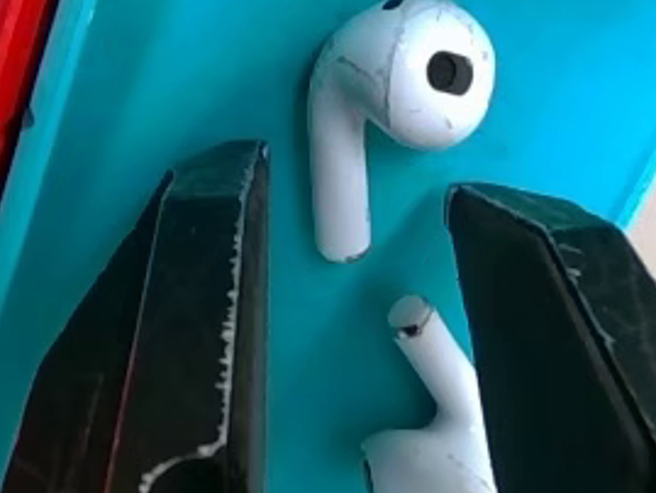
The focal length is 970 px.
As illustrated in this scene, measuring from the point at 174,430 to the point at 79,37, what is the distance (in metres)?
0.030

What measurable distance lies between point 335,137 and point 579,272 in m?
0.032

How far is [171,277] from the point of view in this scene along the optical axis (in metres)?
0.072

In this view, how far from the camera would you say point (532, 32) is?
0.338 feet

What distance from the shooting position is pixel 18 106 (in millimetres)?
84

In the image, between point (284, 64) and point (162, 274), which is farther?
point (284, 64)

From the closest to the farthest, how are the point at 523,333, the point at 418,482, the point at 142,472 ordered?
the point at 142,472 → the point at 523,333 → the point at 418,482

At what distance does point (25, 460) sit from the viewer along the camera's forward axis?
2.43 inches

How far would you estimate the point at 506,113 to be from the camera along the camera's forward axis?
10.7 cm

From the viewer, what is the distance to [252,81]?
99 mm

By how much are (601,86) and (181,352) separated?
0.206 ft

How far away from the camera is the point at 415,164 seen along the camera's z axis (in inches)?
4.23

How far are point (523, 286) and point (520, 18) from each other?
3.4 cm

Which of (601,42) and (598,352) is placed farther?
(601,42)

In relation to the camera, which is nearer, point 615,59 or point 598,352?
point 598,352

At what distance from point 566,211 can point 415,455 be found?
0.135ft

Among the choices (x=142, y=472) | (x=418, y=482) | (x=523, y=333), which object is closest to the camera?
(x=142, y=472)

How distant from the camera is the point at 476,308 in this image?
9.4 cm

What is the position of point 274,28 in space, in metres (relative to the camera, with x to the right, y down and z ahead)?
(-0.006, -0.022, 0.097)

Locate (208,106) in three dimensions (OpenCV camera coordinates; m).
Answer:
(-0.013, -0.015, 0.100)

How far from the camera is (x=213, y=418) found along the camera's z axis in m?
0.061

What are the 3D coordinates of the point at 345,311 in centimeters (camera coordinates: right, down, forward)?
(0.2, 0.7, 11.4)
